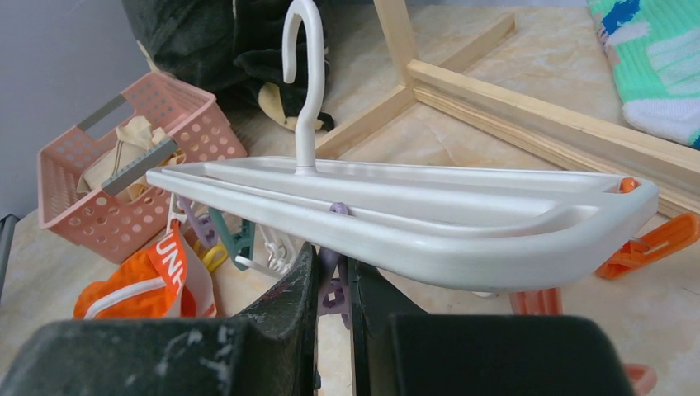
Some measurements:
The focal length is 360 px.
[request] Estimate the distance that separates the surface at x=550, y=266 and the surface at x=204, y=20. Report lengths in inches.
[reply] 18 inches
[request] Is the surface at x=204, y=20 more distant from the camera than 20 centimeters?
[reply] yep
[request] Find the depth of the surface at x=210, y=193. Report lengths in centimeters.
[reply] 19 centimeters
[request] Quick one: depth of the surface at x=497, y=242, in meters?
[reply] 0.08 meters
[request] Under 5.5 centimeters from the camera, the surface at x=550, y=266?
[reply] nope
